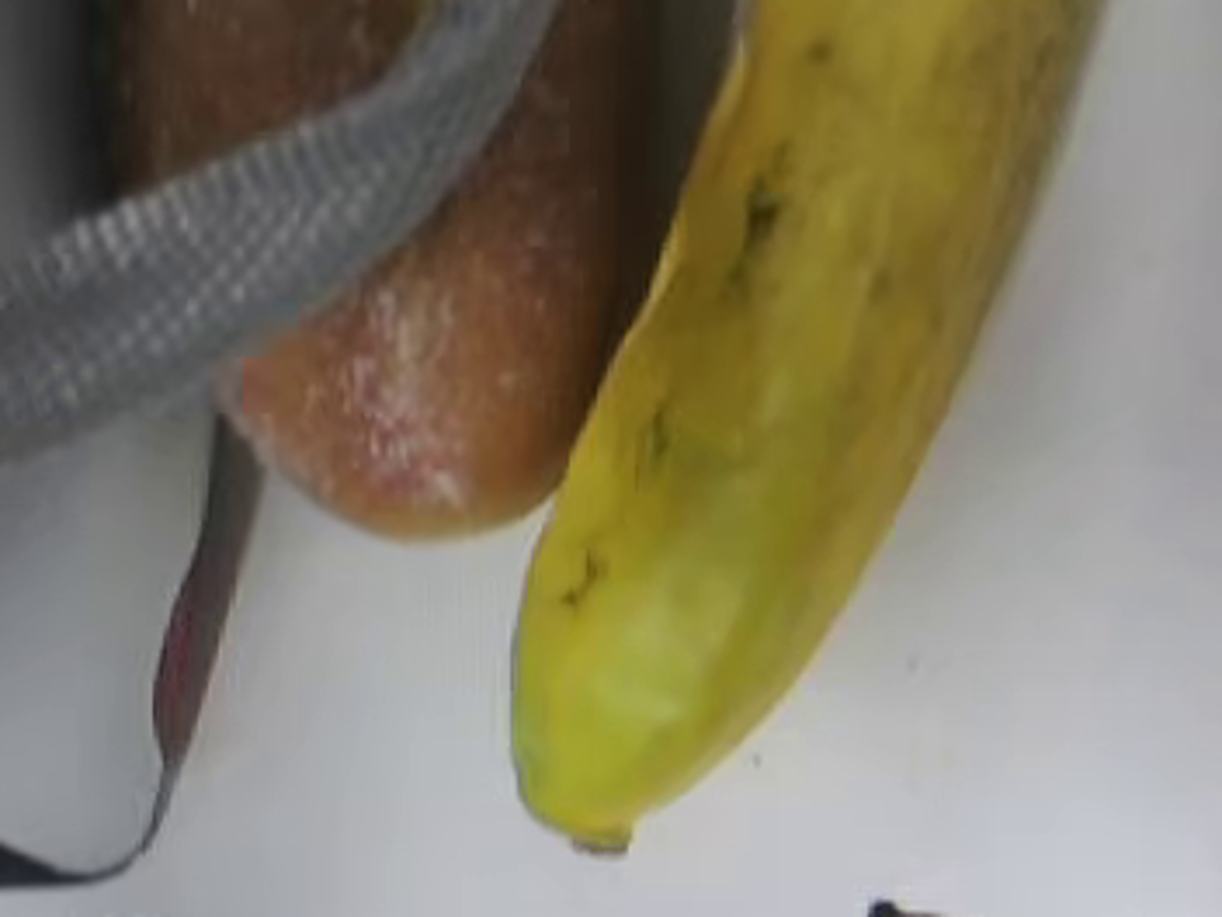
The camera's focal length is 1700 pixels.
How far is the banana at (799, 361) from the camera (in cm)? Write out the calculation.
Actual size ≈ 3.7 cm
Edge pixels: (644, 308), (946, 412)
Apparent size = sqrt((946 - 644)^2 + (412 - 308)^2) = 319 px
Distance from the camera = focal length * actual size / apparent size = 1700 * 3.7 / 319 = 19.7 cm
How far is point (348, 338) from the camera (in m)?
0.201
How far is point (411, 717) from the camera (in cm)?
26.1
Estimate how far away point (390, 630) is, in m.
0.261
